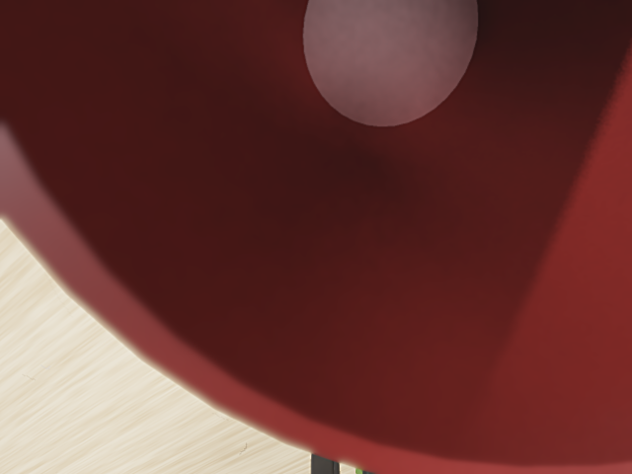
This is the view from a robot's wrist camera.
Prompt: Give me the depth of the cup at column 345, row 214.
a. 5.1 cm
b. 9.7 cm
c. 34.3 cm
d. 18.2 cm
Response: a

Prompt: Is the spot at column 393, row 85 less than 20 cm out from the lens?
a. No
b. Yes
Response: b

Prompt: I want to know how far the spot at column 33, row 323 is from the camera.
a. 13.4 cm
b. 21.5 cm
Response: a

